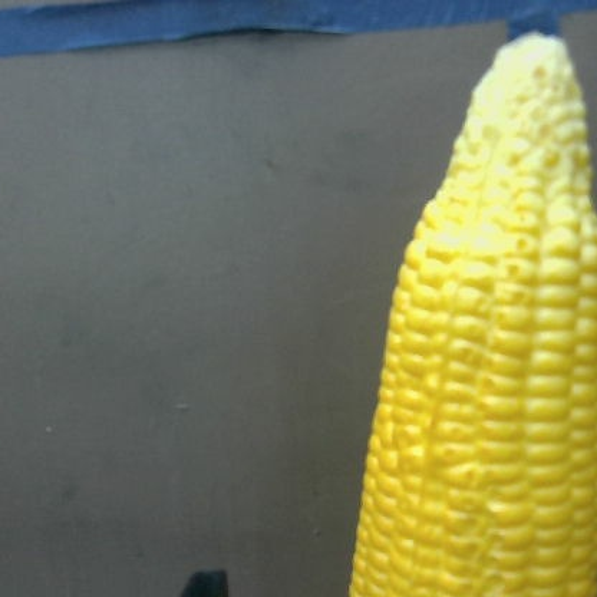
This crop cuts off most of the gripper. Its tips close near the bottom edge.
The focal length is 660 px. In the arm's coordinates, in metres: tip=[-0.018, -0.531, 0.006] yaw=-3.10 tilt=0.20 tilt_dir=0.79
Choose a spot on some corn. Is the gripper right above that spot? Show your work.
Corn: at (480, 546)
Spot straight below the gripper: (424, 567)
Offset right in the picture ≈ 0.012 m
Offset up in the picture ≈ 0.034 m
Picture right, in the arm's axes = (cos(yaw), sin(yaw)) = (cos(-3.10), sin(-3.10)) = (-0.999, -0.042)
Picture up, in the arm's axes = (-sin(yaw), cos(yaw)) = (0.042, -0.999)
Move = offset right × picture right + offset up × picture up = 0.012 × (-0.999, -0.042) + 0.034 × (0.042, -0.999) = (-0.011, -0.034) m
New position = tip + move = (-0.018, -0.531) + (-0.011, -0.034) = (-0.029, -0.565) m
Distance to move = √((-0.011)² + (-0.034)²) = 0.036 m
Lined up (within 0.02 m)? 0.036 ≥ 0.02, so no
